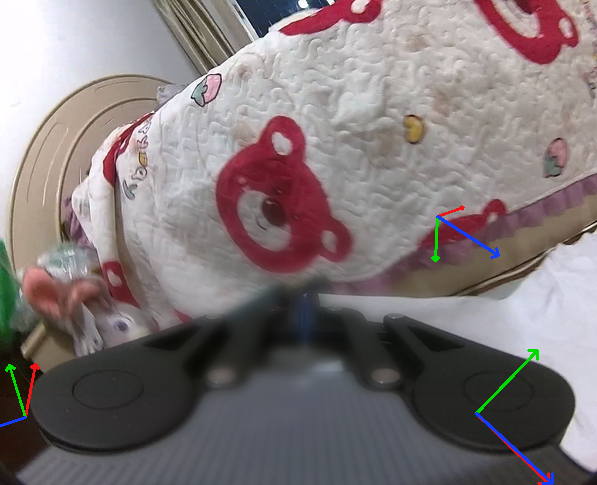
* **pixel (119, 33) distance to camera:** 1872 mm
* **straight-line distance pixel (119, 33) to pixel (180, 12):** 1021 mm
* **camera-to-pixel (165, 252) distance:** 562 mm
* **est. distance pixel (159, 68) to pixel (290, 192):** 2986 mm
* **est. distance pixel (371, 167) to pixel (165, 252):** 460 mm
